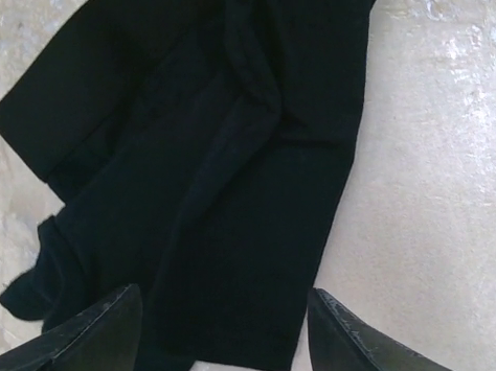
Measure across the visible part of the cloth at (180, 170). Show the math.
Real span ≈ 15.4 cm
Endpoints: (6, 140), (339, 199)
Span in the image = √((339 − 6)² + (199 − 140)²) = 338 px
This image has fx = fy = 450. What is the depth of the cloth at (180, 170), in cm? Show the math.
Distance from the camera = focal length × real span ÷ span in the image = 450 × 15.4 ÷ 338 = 20.5 cm
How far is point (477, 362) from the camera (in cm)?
20.2
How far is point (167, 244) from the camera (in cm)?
20.5
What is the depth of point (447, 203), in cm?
20.4
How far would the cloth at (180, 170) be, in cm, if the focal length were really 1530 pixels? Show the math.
Distance from the camera = focal length × real span ÷ span in the image = 1530 × 15.4 ÷ 338 = 69.7 cm
